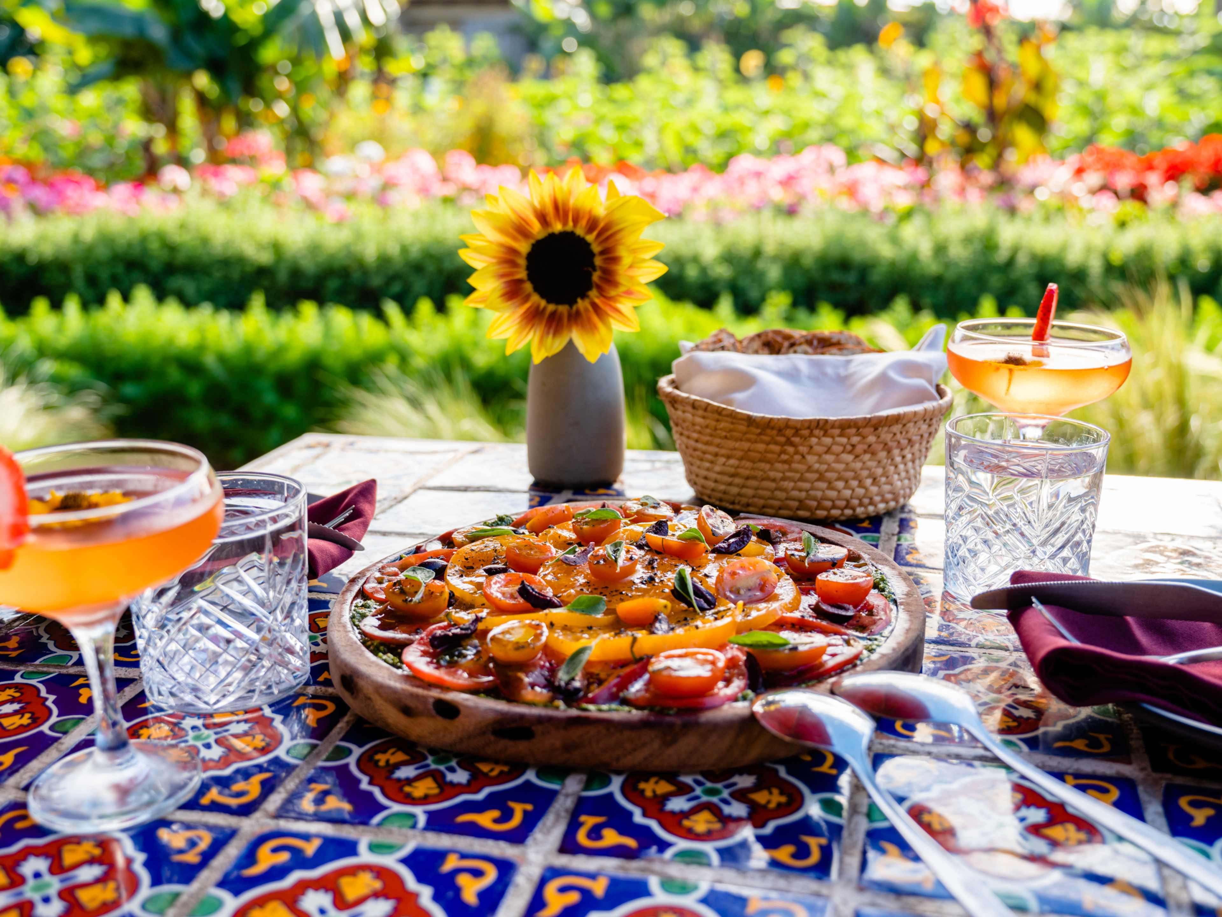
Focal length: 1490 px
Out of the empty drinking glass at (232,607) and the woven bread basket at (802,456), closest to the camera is the empty drinking glass.
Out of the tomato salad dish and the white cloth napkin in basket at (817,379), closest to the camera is the tomato salad dish.
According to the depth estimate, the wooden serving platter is six hundred sixty-five millimetres from the camera.
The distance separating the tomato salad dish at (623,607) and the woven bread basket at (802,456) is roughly two hundred eighty-eight millimetres.
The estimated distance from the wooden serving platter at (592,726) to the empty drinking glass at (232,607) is one hundred ninety-eight millimetres.
